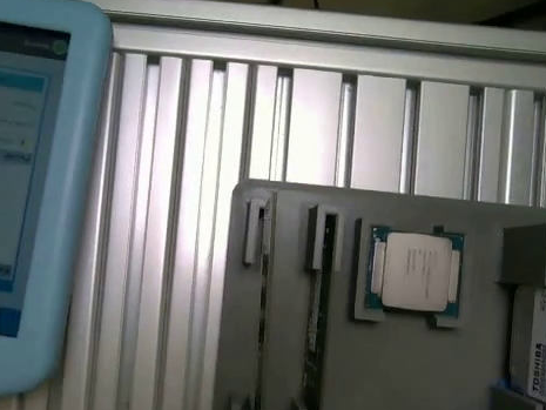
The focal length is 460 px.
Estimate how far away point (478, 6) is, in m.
1.177
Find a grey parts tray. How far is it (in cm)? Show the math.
Position in the image: (385, 384)
Opposite edges: (222, 320), (506, 348)
Size in the image = √((506 − 222)² + (348 − 320)²) = 285 px
Real size ≈ 16.8 cm
Depth = focal length × real size / size in the image = 460 × 16.8 / 285 = 27.1 cm
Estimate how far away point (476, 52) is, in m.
0.289
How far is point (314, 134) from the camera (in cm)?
28.0
